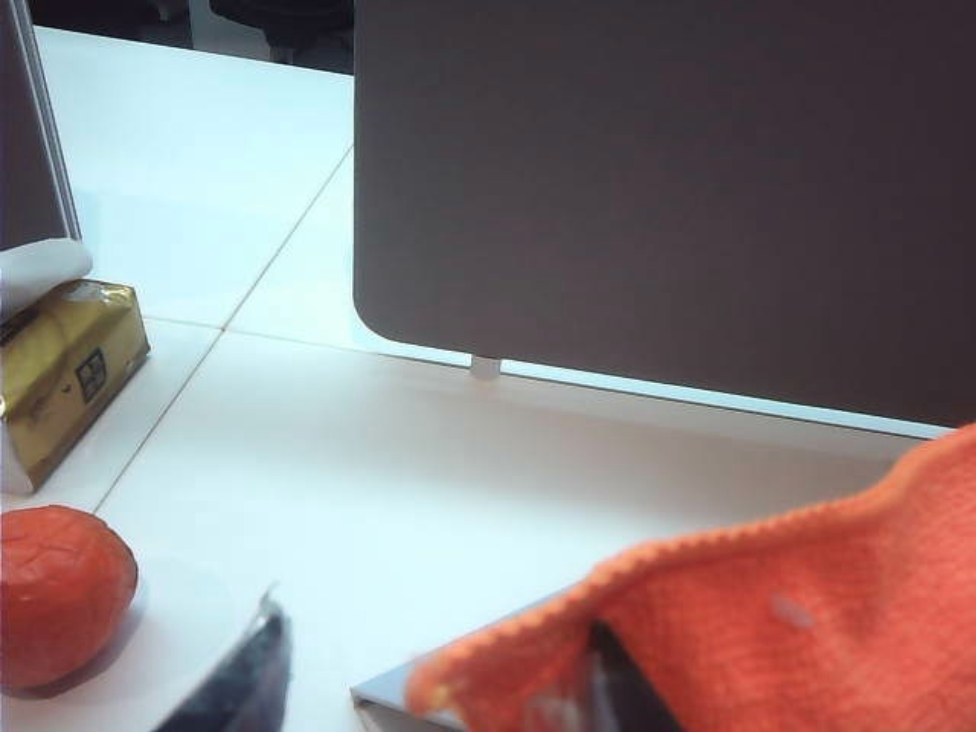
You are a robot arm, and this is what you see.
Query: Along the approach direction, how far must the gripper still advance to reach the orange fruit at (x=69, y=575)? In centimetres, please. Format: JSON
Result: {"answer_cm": 13.7}
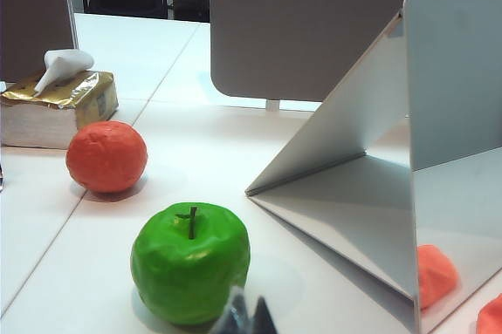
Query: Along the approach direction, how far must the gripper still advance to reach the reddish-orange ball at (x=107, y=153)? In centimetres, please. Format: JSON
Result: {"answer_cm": 25.9}
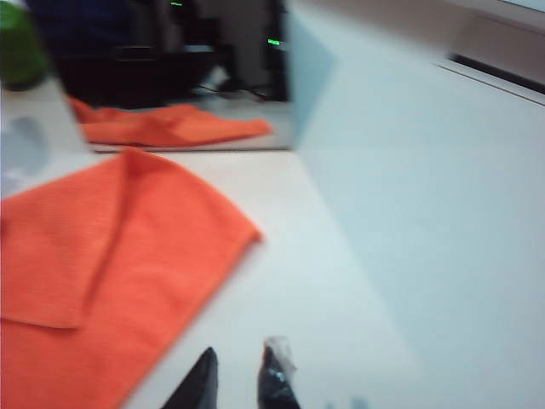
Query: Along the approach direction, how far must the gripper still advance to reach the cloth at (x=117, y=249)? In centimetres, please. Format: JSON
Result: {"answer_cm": 18.6}
